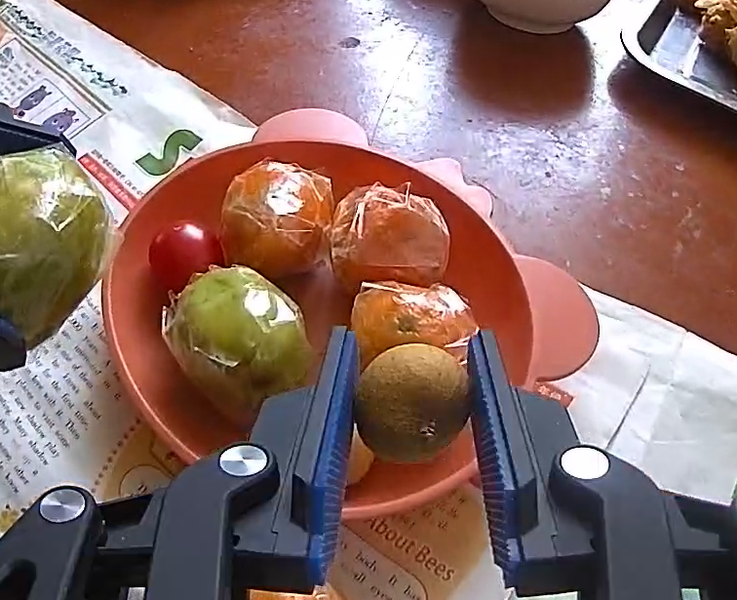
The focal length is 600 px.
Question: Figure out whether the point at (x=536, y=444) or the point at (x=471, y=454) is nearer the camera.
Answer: the point at (x=536, y=444)

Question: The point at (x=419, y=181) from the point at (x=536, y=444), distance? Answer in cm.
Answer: around 15.4 centimeters

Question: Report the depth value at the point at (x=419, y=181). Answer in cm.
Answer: around 22.6 centimeters

